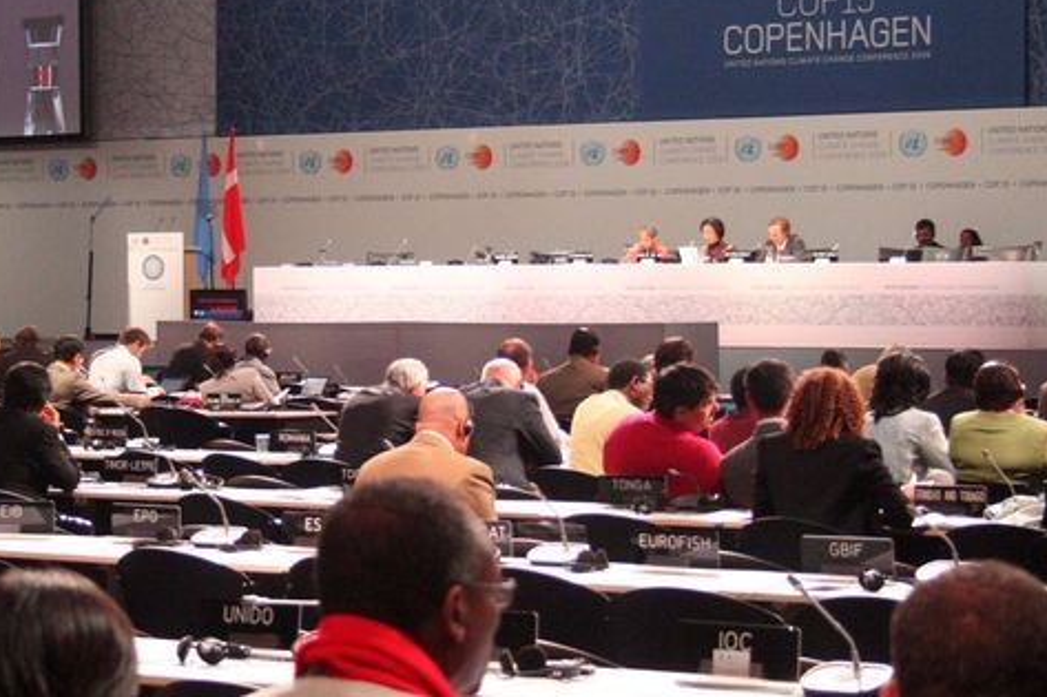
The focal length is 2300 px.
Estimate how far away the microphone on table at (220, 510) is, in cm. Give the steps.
Edges: (177, 482), (263, 539)
True size ≈ 31.2 cm
Size in the image = √((263 - 177)² + (539 - 482)²) = 103 px
Depth = focal length · true size / size in the image = 2300 · 31.2 / 103 = 696.7 cm
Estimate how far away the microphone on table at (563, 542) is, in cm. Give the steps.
Edges: (529, 551), (607, 567)
True size ≈ 22.8 cm
Size in the image = √((607 - 529)² + (567 - 551)²) = 80 px
Depth = focal length · true size / size in the image = 2300 · 22.8 / 80 = 655.5 cm
